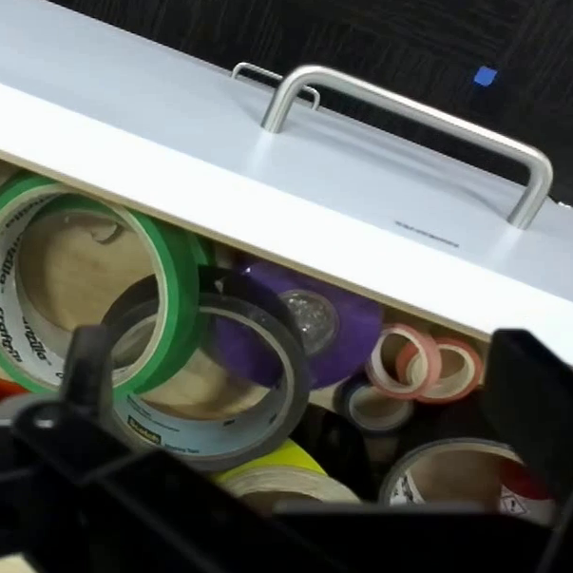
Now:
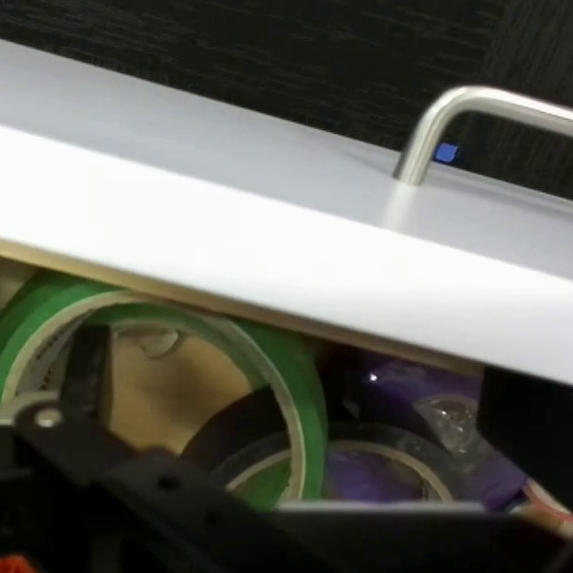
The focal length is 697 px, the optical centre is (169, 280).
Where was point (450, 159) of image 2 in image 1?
[488, 83]
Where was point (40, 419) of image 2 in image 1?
on the gripper
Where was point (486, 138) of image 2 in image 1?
[526, 65]
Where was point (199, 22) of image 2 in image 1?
out of view
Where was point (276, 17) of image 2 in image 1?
out of view
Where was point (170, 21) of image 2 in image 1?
out of view
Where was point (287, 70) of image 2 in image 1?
out of view
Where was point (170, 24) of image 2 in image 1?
out of view
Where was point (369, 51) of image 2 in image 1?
out of view
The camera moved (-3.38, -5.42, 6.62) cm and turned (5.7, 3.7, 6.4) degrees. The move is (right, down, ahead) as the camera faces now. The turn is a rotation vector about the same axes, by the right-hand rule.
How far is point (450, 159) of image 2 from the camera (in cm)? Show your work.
In image 1: (488, 83)
Lens distortion: small
Without the rotation = (488, 83) rotated by (-5.7, -3.7, -6.4) degrees = (409, 130)
Disparity in x = 409 - 450 = -41 px
Pixels from centre = 409 - 169 = 240 px
Depth = (focal length × move right - pixels from centre × move ahead) / disparity = (697 × (-3.38) - 240 × 6.62) / (-41) = (-2355.86 - 1588.8) / (-41) = -3944.66 / (-41) = 96.2 cm
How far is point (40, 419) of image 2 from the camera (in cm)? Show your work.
In image 1: it moves with the camera, so can't triangulate
Estimated depth ≈ 11.3 cm
